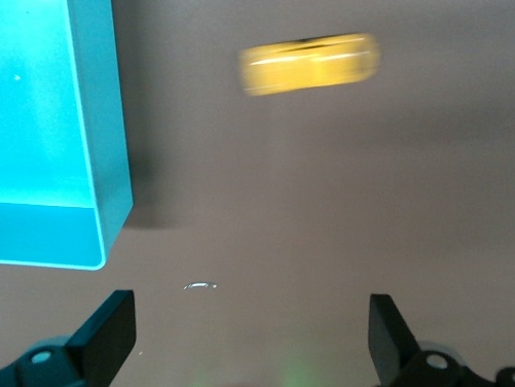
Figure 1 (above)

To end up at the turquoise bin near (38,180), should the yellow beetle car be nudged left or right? left
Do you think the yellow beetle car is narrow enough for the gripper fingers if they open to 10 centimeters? yep
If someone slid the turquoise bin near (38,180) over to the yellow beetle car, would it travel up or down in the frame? up
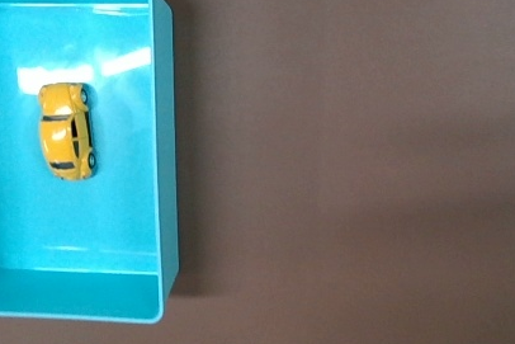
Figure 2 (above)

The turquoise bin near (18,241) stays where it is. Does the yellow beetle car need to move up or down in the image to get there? down
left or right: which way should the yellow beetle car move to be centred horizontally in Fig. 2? right
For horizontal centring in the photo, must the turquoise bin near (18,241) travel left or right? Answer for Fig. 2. right
